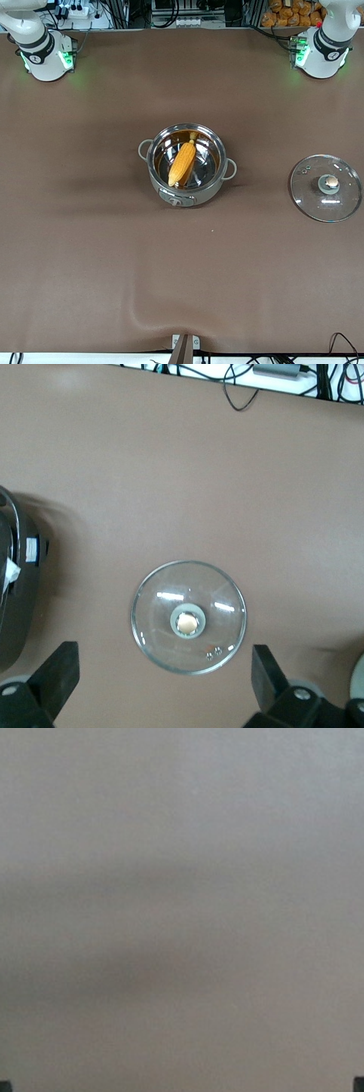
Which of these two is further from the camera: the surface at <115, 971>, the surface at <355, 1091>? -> surface at <115, 971>
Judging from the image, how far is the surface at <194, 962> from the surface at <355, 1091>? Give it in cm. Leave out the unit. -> 42.0
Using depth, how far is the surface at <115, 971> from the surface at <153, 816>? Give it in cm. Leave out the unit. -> 16.0
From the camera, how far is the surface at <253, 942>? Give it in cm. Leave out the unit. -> 56.5
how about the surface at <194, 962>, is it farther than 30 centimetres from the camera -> Yes
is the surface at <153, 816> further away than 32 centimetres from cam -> Yes
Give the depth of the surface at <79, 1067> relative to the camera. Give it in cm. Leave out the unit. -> 61.2
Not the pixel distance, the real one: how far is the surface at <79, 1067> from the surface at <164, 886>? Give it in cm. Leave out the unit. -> 21.1
